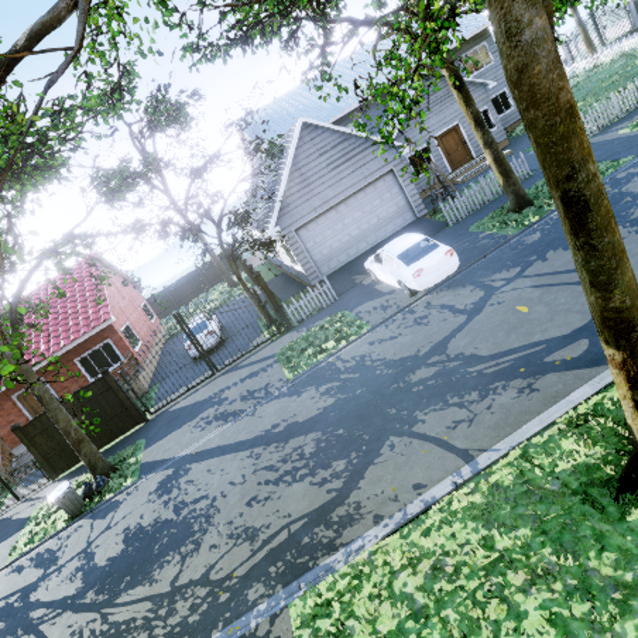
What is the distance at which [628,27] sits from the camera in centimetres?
4276

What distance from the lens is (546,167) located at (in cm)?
458

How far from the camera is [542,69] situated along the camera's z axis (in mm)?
4129

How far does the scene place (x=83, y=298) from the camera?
876 inches

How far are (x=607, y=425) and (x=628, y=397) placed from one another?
123cm

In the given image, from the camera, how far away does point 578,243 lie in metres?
4.81

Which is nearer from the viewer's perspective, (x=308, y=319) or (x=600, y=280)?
(x=600, y=280)

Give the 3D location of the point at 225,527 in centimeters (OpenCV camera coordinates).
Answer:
(-193, 417, 915)

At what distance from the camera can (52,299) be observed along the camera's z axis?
906 inches

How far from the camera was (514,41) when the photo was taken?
411 cm

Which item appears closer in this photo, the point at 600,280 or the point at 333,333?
the point at 600,280

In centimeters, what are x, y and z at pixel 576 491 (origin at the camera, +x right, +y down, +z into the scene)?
(319, 215, 607)

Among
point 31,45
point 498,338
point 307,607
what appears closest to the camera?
point 31,45

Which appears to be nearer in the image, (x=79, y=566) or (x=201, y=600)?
(x=201, y=600)

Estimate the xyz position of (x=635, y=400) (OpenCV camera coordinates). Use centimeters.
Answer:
(352, 90, 544)

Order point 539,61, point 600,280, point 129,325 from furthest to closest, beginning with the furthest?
point 129,325 > point 600,280 > point 539,61

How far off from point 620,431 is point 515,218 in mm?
10504

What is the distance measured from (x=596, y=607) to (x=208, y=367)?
1587 cm

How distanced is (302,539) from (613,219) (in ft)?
21.3

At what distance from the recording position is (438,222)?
62.6 ft

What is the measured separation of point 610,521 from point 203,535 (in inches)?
280

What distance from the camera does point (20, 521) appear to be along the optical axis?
14.9 meters

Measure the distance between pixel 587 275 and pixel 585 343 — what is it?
4.13 m
